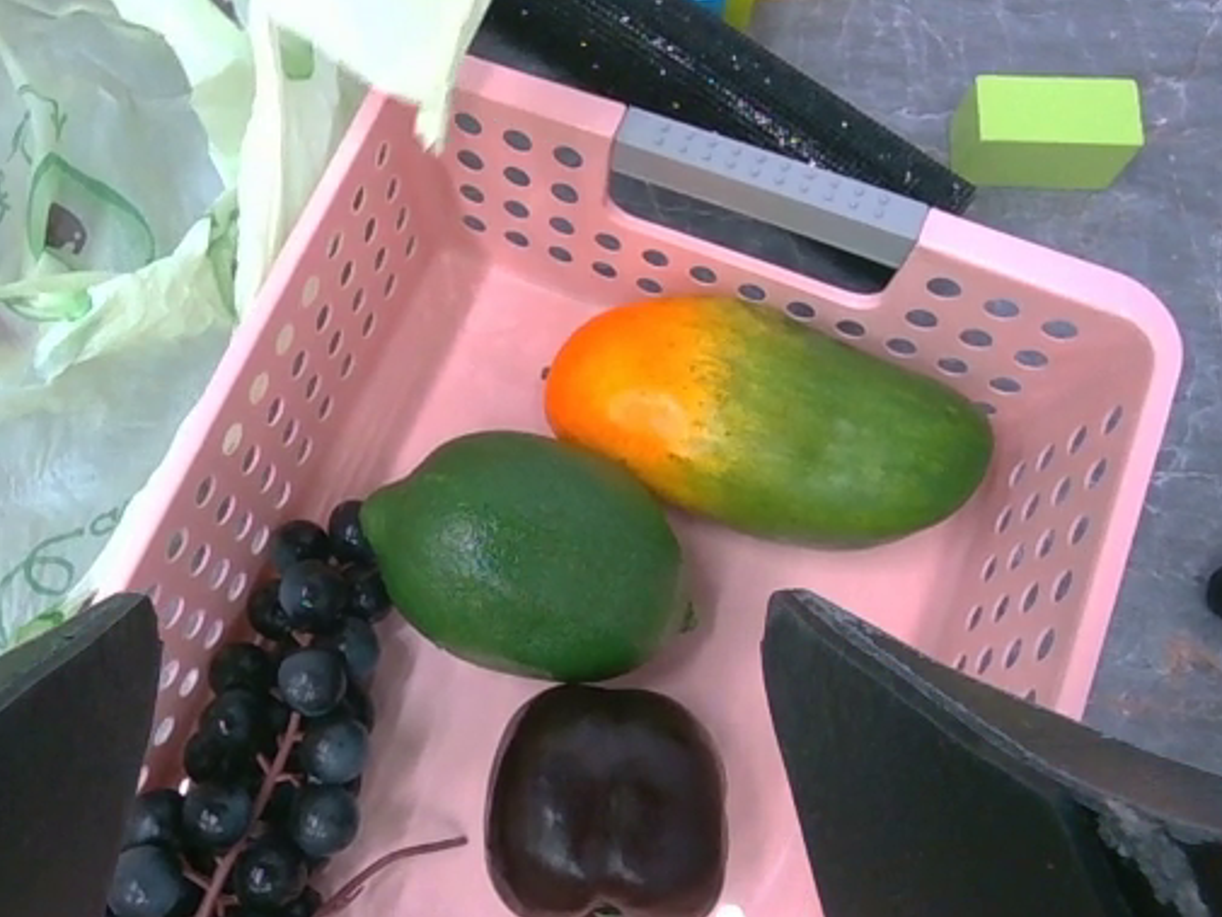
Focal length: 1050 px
If you faced the camera, which of your ears, right or left, would be nearer to the basket at column 1094, row 470?
1. left
2. right
1.
Which horizontal direction in the image must a gripper holding the mango go to deliver it to the green oval fruit at column 526, row 552, left or right?
1. left
2. right
1.
If the robot clears objects from right to left in the image, which does it pick first, the mango or the green oval fruit at column 526, row 552?
1. the mango
2. the green oval fruit
1.
